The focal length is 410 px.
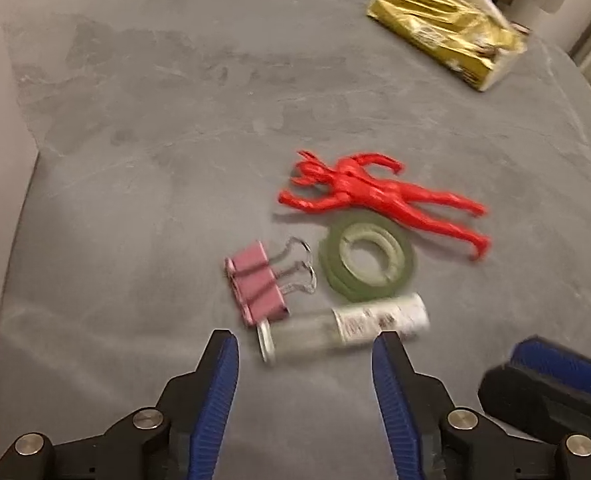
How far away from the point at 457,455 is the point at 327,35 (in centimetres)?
32.4

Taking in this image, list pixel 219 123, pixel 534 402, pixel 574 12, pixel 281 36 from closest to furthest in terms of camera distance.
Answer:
pixel 534 402 → pixel 219 123 → pixel 281 36 → pixel 574 12

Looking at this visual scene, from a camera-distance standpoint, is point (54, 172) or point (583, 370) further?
point (54, 172)

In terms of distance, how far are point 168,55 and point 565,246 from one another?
32.0 cm

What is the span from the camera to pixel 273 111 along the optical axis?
9.85 inches

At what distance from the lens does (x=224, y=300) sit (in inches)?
7.22

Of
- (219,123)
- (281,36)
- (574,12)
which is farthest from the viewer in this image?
(574,12)

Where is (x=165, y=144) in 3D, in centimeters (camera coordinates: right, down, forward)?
(-7.4, -5.4, 21.9)

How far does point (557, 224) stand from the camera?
0.26 m

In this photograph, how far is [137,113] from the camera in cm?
22.7

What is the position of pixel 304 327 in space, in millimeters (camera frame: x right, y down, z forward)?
(4, 40, 182)

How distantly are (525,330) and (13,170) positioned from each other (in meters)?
0.29

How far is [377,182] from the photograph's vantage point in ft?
0.71

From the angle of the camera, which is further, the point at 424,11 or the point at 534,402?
the point at 424,11

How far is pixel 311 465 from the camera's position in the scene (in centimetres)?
15.4

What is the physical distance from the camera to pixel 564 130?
34.0 cm

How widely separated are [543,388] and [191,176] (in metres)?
0.19

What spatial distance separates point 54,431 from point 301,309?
0.13m

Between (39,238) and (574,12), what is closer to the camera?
(39,238)

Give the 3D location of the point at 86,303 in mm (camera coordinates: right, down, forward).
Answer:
(-95, 29, 167)

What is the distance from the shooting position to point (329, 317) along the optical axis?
0.601ft

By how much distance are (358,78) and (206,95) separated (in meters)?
0.12

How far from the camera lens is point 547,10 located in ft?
3.99
